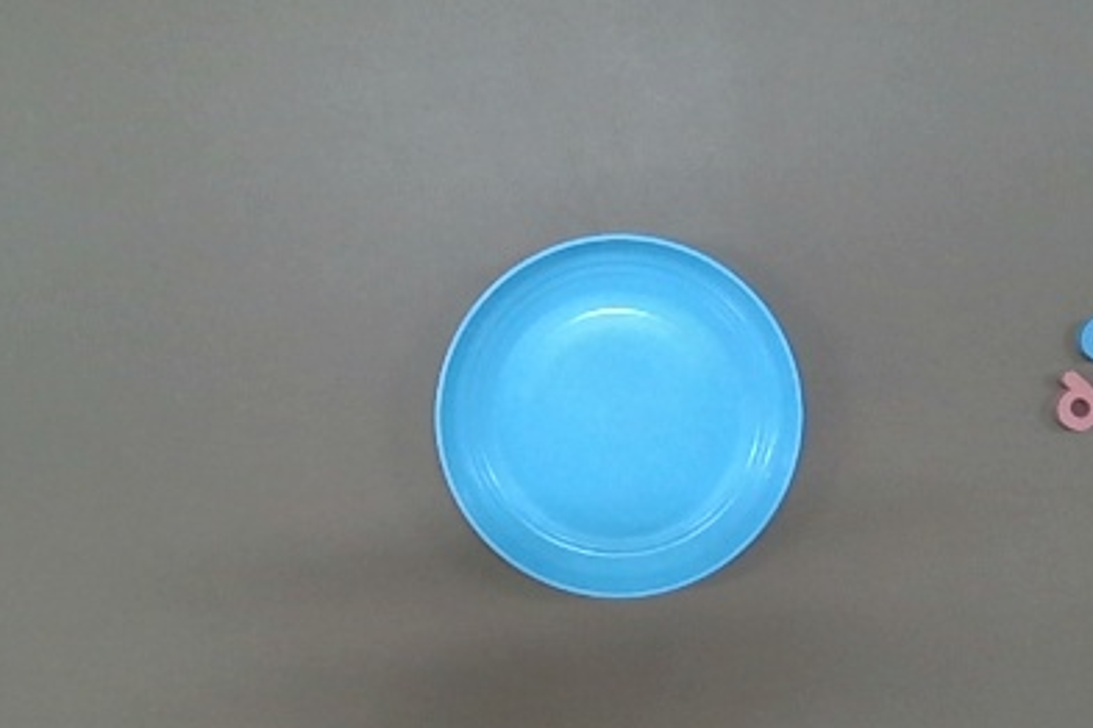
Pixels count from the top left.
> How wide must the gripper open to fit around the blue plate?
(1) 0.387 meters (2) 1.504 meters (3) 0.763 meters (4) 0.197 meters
4
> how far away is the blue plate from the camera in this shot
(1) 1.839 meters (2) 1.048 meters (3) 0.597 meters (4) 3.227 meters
3
